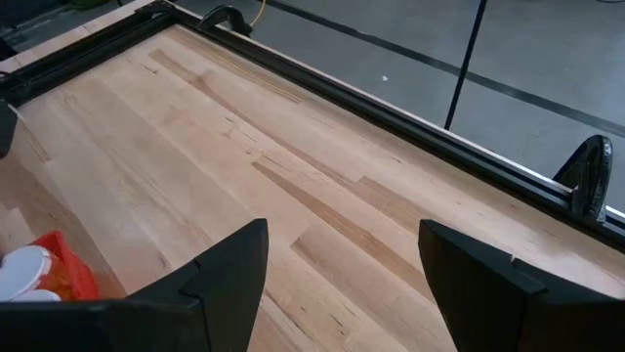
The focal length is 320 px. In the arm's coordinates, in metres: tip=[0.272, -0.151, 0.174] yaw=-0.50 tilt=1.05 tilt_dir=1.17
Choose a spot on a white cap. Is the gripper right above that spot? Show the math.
White cap: at (26, 263)
Where the gripper would land: (368, 345)
Offset right in the image ≈ -0.265 m
Offset up in the image ≈ 0.048 m
Image right, in the arm's axes = (cos(yaw), sin(yaw)) = (cos(-0.50), sin(-0.50)) = (0.878, -0.479)
Image up, in the arm's axes = (-sin(yaw), cos(yaw)) = (0.479, 0.878)
Move = offset right × image right + offset up × image up = -0.265 × (0.878, -0.479) + 0.048 × (0.479, 0.878) = (-0.210, 0.169) m
Goal = tip + move = (0.272, -0.151) + (-0.210, 0.169) = (0.062, 0.018) m
Length of the move = √((-0.210)² + 0.169²) = 0.270 m
Lined up (within 0.02 m)? 0.270 ≥ 0.02, so no
